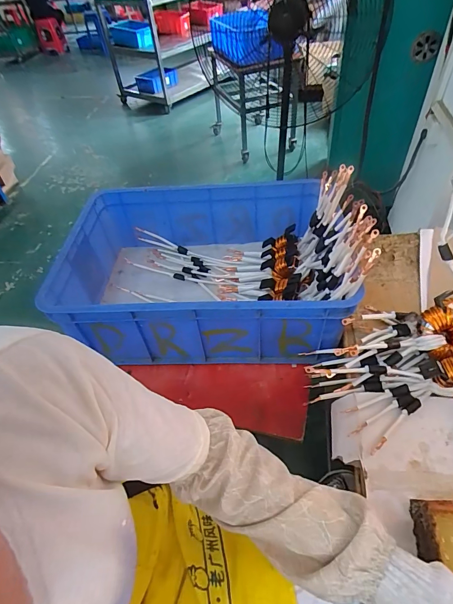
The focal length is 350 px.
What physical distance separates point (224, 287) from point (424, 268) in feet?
1.604

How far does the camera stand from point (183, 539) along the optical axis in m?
0.432

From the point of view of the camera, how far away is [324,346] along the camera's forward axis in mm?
701

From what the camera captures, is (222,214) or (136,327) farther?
(222,214)

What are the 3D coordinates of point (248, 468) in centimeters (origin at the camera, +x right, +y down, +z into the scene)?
(2.4, 17.6, 36.6)

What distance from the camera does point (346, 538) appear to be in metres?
0.326

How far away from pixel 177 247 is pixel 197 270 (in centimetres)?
10.4

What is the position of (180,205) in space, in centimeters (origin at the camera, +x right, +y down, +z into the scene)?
(-11.9, -25.3, 90.2)

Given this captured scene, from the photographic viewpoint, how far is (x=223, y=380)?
724 millimetres

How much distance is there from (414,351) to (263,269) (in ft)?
1.231

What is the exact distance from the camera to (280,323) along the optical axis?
2.100 ft

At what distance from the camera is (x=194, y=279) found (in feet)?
2.949

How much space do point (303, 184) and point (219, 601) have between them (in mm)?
793

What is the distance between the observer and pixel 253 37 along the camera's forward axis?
171.9cm

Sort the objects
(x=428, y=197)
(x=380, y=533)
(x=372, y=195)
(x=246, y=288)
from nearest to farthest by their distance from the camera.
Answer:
1. (x=380, y=533)
2. (x=246, y=288)
3. (x=428, y=197)
4. (x=372, y=195)

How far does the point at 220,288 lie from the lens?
887mm

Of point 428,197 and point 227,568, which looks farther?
point 428,197

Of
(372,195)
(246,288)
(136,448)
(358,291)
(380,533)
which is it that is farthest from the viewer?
(372,195)

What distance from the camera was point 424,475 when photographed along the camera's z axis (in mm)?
511

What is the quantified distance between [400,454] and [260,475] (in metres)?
0.294

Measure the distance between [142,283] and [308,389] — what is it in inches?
20.16

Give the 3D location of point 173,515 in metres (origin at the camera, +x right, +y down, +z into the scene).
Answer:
(-0.069, 0.278, 0.451)

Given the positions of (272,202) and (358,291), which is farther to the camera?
(272,202)
